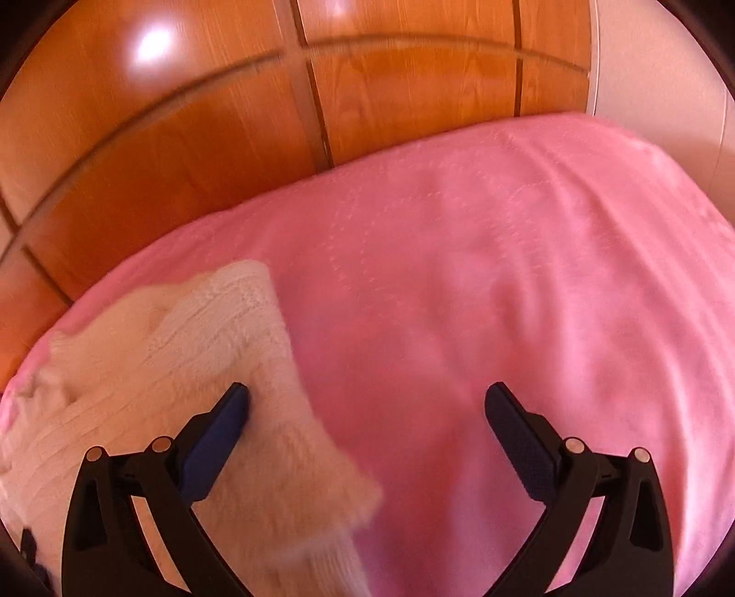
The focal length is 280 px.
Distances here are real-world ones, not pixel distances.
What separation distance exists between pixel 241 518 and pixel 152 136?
0.312 metres

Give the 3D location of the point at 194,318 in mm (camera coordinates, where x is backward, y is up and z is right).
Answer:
(-134, -6, -93)

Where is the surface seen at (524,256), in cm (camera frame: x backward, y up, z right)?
(-16.0, 3.3, 10.0)

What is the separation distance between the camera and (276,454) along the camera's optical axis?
10.0 centimetres

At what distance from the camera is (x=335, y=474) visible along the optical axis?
0.315 feet

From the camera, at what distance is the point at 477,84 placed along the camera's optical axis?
1.007 feet

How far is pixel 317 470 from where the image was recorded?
9.6 cm

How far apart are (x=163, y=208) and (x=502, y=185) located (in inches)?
13.30

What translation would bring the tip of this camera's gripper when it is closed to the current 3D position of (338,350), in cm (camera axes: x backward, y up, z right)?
(-0.6, 1.7, -1.5)

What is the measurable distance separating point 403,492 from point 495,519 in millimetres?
40

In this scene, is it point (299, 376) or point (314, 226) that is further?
point (314, 226)

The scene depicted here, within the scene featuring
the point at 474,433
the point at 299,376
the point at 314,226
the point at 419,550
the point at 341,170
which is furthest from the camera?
the point at 341,170

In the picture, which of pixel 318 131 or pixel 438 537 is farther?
pixel 318 131

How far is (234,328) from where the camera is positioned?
13.1 cm

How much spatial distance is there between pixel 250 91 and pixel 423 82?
0.712 feet

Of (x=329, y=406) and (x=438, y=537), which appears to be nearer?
(x=438, y=537)

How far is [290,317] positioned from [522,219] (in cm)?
17.5

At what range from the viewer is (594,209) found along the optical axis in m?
0.182

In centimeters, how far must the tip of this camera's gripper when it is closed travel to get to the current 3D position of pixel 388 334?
2.7

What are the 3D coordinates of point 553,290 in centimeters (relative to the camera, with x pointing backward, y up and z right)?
(-14.2, 1.1, 11.0)

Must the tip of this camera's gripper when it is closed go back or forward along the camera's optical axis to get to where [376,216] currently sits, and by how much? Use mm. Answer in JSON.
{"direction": "forward", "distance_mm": 65}

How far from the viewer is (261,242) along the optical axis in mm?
192

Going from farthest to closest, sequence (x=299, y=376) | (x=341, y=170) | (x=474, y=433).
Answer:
(x=341, y=170), (x=299, y=376), (x=474, y=433)

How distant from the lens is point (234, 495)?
0.302 ft

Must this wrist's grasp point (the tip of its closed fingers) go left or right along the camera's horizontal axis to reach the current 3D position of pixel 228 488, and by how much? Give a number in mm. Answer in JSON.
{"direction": "left", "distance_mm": 61}

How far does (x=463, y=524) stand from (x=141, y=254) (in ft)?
1.140

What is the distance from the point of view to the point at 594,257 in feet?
0.503
